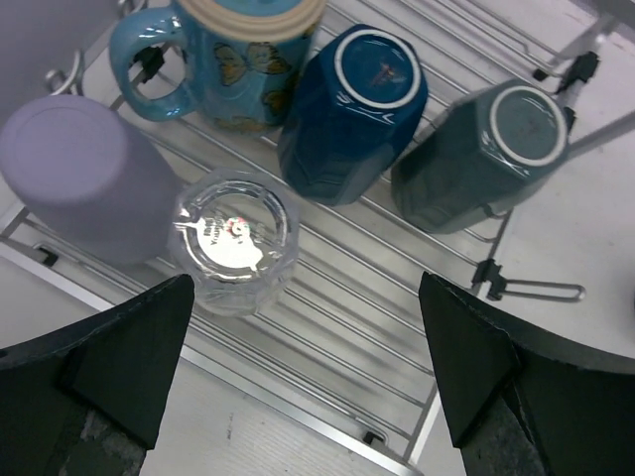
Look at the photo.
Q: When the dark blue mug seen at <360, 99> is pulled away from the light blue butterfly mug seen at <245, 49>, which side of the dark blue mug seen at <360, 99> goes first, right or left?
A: right
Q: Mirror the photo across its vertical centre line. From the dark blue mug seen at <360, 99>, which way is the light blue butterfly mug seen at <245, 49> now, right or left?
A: right
